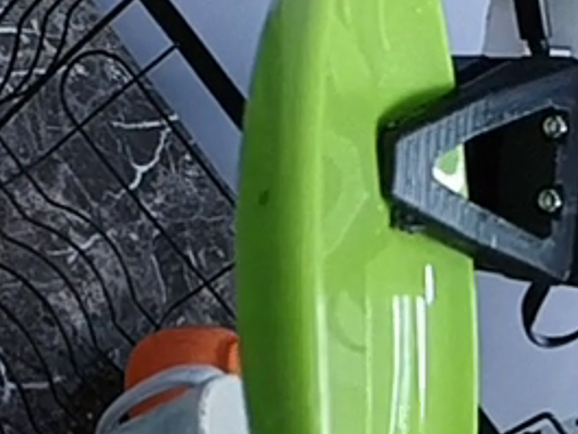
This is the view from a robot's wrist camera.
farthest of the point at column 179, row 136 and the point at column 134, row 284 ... The point at column 179, row 136.
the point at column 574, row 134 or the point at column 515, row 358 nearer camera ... The point at column 574, row 134.
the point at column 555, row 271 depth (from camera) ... 208 millimeters.
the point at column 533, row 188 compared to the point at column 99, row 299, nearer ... The point at column 533, row 188.
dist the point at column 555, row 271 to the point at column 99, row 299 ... 346 millimeters.
